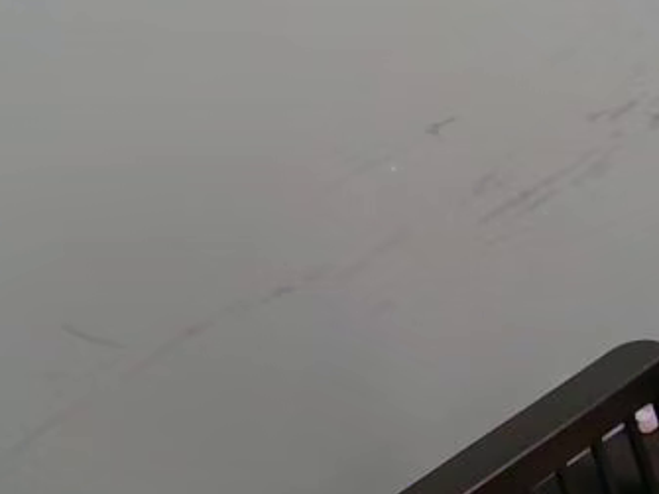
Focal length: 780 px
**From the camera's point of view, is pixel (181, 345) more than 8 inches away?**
Yes.

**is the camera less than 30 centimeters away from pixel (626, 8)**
No.

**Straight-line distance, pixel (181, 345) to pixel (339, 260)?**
10.3 centimeters.

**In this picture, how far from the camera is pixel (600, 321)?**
55.6 centimeters.

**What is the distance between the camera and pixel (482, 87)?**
47.0 centimeters.

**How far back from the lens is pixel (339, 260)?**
46.0 centimeters.

